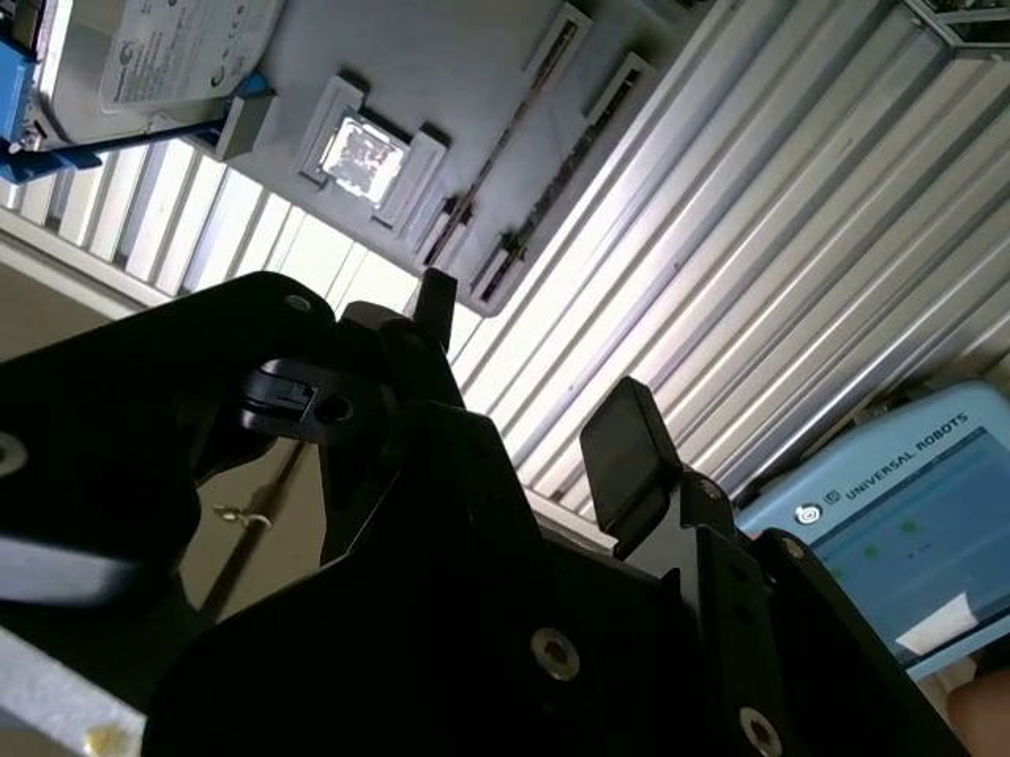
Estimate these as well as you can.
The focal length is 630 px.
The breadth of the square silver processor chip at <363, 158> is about 1.4 in.
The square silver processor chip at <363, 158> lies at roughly 12.5 in from the camera.
